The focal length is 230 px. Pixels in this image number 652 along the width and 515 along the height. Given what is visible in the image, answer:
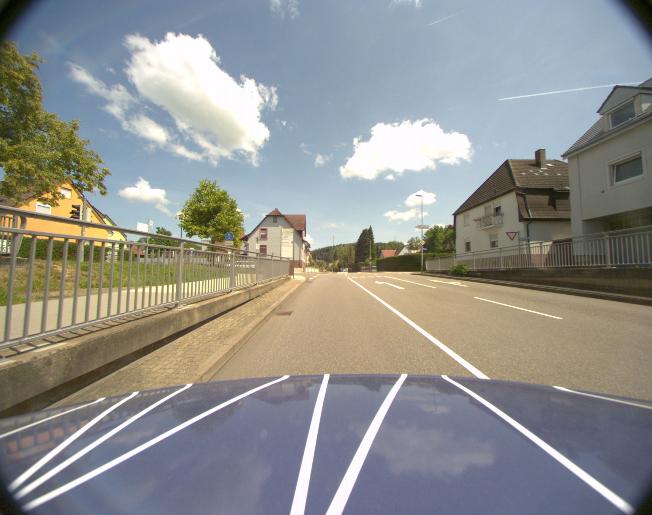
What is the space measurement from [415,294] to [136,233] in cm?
1818

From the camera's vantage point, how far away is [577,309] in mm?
6865

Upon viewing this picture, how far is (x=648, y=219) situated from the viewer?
40.9 feet

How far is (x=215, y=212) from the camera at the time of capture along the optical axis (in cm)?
2063

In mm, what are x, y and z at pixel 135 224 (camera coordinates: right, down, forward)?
(-12995, -2407, 15553)

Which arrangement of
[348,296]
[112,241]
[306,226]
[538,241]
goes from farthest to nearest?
[306,226] > [538,241] > [348,296] > [112,241]

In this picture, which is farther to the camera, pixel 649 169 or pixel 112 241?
pixel 649 169

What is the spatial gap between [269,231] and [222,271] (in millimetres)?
33759

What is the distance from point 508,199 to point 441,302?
17.3 metres

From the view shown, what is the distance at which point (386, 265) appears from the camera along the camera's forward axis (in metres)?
42.9

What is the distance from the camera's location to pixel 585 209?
14.1 meters

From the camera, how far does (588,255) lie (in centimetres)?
1417

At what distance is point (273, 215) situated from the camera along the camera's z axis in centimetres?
3841

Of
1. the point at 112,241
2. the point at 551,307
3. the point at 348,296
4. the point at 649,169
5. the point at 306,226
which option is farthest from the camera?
the point at 306,226

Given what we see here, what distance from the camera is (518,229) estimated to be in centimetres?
1861

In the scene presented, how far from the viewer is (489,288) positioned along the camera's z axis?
11984mm

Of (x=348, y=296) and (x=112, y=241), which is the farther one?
(x=348, y=296)

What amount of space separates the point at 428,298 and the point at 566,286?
5.85m

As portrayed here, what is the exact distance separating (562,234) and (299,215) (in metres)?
35.4

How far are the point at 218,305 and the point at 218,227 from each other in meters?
15.7

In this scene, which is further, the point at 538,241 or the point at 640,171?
the point at 538,241

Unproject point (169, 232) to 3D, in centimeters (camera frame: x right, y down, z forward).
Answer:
(-3871, -672, 5601)

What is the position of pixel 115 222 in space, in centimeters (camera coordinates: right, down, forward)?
(-4361, -764, 4704)
